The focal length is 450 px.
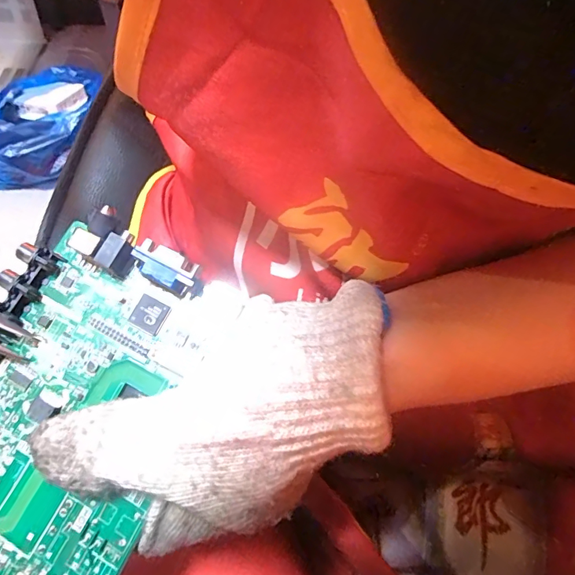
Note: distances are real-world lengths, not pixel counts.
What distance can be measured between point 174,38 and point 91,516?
17.3 cm

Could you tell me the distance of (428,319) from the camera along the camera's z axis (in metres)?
0.17

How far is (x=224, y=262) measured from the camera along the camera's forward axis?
0.25 meters

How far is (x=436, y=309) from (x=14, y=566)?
0.18 metres

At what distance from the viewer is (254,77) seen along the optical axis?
15.2 cm

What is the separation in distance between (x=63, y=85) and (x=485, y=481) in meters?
1.18

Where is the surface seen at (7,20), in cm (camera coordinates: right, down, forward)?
(-85.0, -81.0, 125.9)

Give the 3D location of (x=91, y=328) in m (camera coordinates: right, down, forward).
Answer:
(-0.084, 0.018, 0.185)

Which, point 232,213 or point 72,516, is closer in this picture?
point 72,516

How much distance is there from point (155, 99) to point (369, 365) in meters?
0.12

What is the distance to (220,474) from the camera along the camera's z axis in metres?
0.15

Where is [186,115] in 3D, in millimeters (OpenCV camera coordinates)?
(-39, -66, 166)

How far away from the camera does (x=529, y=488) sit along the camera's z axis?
26.8cm

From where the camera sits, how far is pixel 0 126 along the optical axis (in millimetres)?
970

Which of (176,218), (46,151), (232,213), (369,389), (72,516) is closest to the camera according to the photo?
(369,389)

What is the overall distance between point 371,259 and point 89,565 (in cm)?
16.2

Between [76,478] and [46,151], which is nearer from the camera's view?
[76,478]

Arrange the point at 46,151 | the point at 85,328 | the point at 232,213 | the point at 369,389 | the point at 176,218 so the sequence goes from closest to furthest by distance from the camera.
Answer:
1. the point at 369,389
2. the point at 85,328
3. the point at 232,213
4. the point at 176,218
5. the point at 46,151

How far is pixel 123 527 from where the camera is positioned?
0.538ft

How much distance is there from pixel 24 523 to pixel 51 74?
1.17 meters

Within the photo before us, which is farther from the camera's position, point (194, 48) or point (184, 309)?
point (184, 309)

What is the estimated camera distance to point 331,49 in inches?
5.49

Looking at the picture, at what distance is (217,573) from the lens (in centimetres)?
21.8
